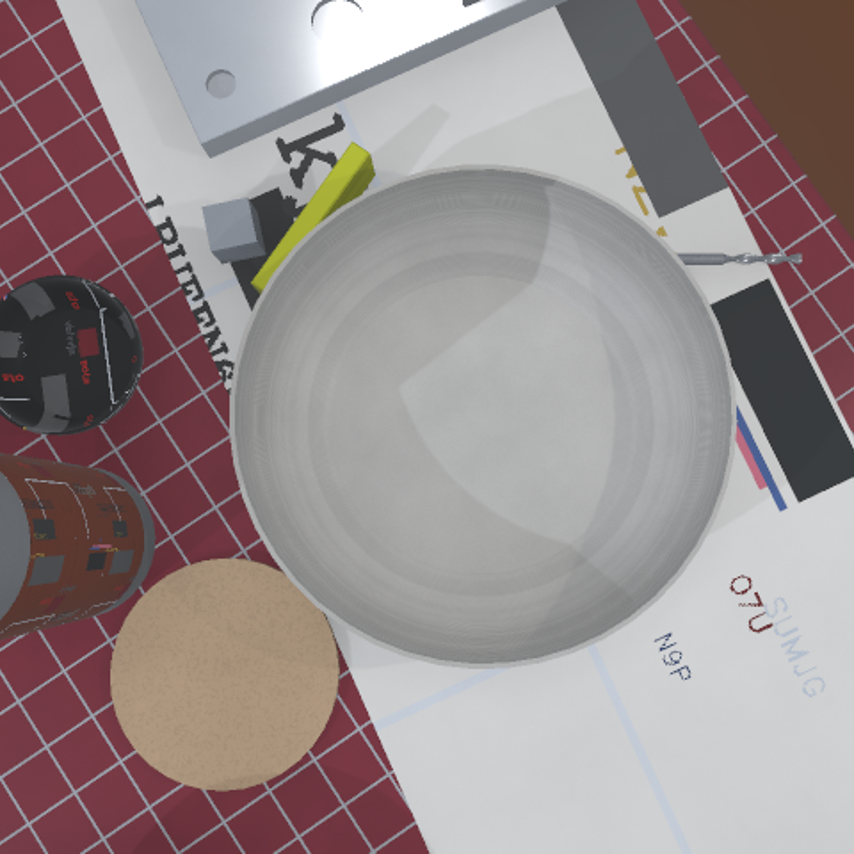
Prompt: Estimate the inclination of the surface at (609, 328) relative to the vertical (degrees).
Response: 61°

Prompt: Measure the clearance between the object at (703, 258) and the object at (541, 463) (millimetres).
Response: 29 millimetres

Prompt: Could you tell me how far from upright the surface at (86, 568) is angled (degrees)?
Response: 0°

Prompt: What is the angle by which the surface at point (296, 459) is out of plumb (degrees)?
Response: 52°

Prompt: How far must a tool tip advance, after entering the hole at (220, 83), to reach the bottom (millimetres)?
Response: 4 millimetres

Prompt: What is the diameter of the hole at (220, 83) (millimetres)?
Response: 13 millimetres

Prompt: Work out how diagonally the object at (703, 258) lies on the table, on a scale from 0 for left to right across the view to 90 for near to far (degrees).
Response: 0°

